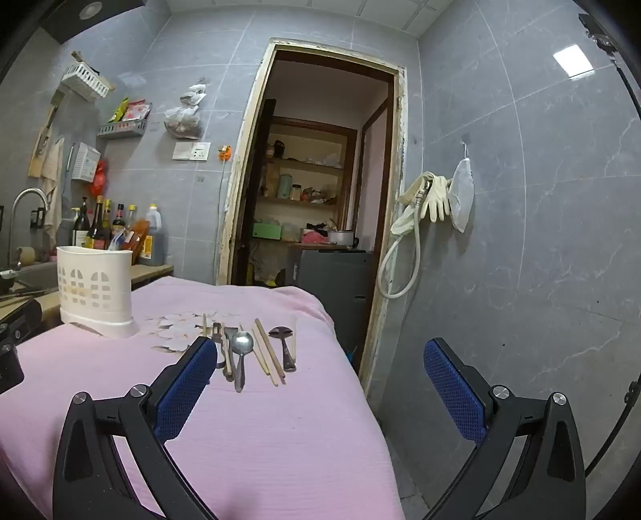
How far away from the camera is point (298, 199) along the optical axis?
2274mm

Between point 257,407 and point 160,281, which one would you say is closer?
point 257,407

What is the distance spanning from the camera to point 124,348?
25.0cm

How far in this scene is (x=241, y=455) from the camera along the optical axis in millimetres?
152

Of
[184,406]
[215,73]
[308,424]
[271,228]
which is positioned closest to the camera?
[184,406]

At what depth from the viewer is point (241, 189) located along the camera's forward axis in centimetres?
98.2

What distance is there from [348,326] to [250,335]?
1.189 metres

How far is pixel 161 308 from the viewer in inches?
17.19

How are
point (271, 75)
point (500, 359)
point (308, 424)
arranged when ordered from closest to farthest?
point (308, 424)
point (500, 359)
point (271, 75)

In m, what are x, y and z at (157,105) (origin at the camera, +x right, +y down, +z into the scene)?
(-0.787, -0.792, 0.813)

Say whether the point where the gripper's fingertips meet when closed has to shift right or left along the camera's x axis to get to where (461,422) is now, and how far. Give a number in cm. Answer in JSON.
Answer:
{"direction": "right", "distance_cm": 5.2}

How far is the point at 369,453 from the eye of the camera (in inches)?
6.86

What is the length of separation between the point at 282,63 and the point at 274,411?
2093mm

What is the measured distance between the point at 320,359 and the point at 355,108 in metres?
2.394

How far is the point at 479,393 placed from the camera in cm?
6.3

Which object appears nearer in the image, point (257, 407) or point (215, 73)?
point (257, 407)

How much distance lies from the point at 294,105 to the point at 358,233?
1.410 metres

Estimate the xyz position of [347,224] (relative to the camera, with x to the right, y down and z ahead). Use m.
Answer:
(0.275, -0.398, 2.250)

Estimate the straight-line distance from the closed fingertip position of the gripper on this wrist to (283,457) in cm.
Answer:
12.8

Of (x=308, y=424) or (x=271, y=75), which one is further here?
(x=271, y=75)

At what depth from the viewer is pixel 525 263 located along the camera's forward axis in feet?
1.573

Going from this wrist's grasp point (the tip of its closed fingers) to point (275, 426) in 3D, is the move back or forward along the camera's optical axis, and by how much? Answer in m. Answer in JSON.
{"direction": "forward", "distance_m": 0.066}

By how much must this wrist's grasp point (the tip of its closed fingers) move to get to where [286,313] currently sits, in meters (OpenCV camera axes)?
(-0.072, 0.068, 0.418)

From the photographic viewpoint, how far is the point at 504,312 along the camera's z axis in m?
0.535

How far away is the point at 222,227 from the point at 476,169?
1005 mm

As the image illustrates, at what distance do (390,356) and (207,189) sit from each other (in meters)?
1.146

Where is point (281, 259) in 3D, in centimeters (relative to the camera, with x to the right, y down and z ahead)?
(-35.0, -7.8, 233.7)
